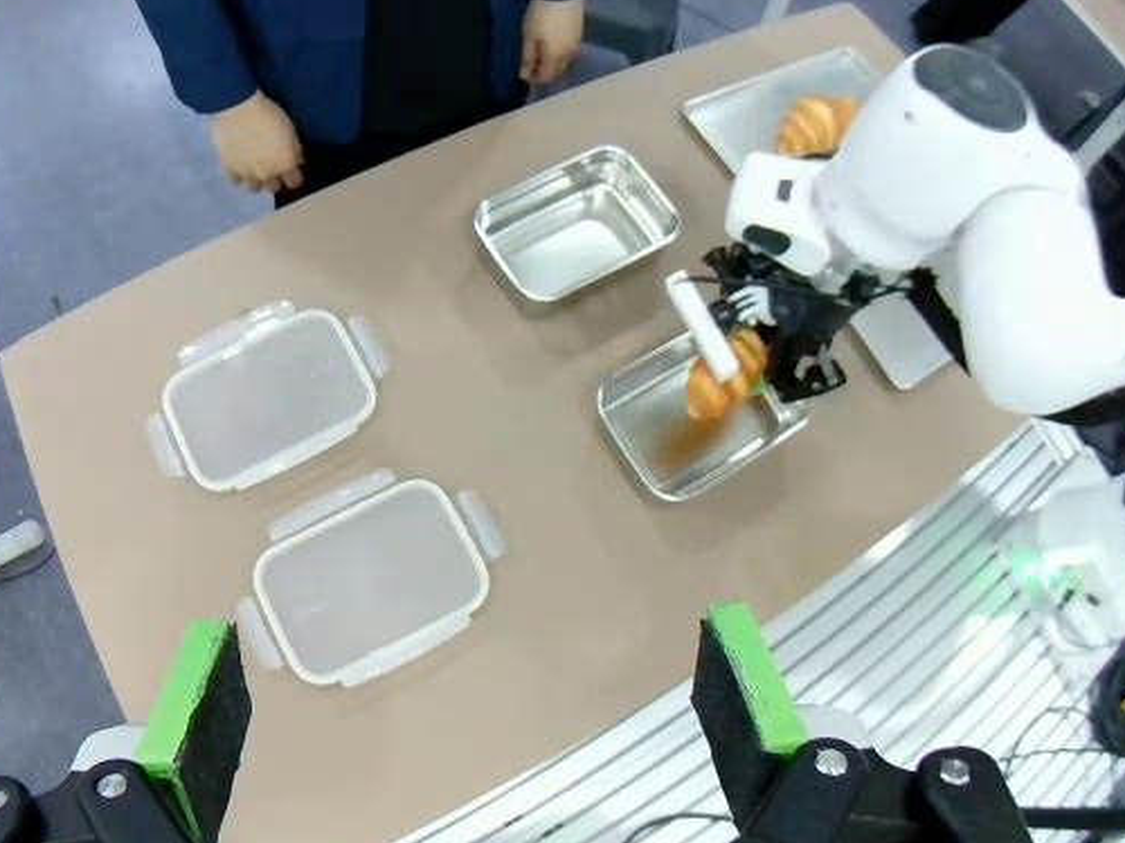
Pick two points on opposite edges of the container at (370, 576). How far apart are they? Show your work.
Real size ≈ 16.5 cm
Opposite edges: (325, 495), (409, 662)
Apparent size = √((409 − 325)² + (662 − 495)²) = 187 px
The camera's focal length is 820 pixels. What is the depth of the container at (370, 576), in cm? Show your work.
Distance from the camera = focal length × real size ÷ apparent size = 820 × 16.5 ÷ 187 = 72.4 cm
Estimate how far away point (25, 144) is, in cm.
191.6
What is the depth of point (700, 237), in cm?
83.1
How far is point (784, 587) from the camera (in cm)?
70.0
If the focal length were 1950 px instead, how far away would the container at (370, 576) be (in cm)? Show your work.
Distance from the camera = focal length × real size ÷ apparent size = 1950 × 16.5 ÷ 187 = 172.1 cm
